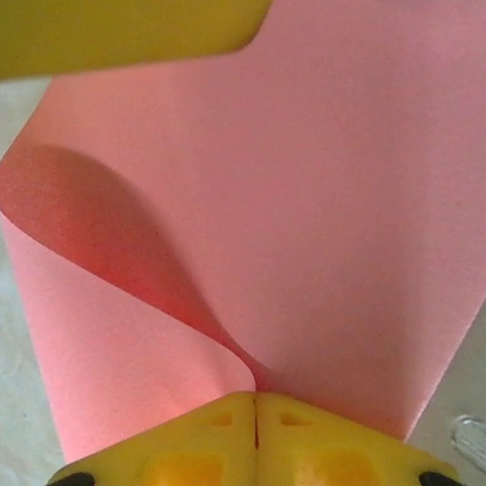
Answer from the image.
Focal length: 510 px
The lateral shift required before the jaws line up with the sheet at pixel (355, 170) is 0.6 in to the right.
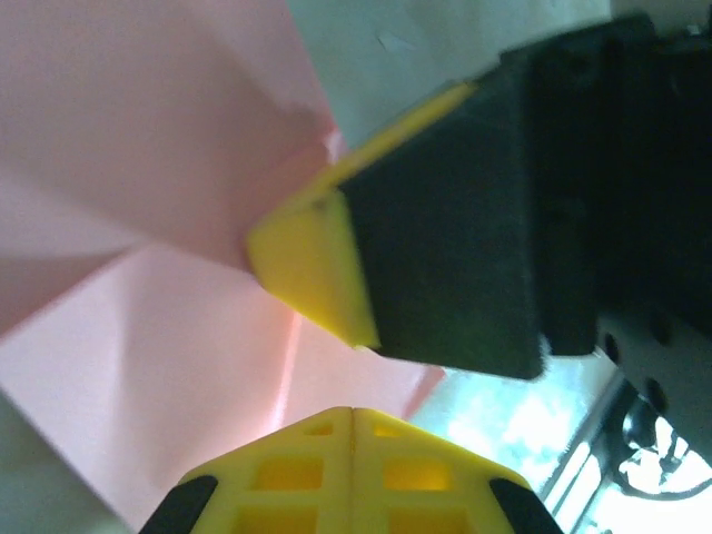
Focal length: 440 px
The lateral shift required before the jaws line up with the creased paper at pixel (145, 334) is 1.8 in to the left.
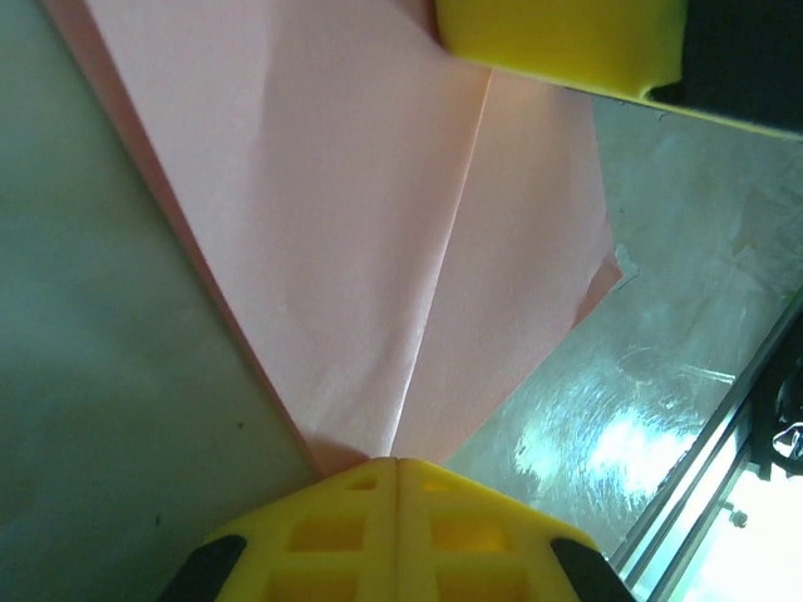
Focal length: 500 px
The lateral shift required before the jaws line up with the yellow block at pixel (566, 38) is 0.9 in to the right.
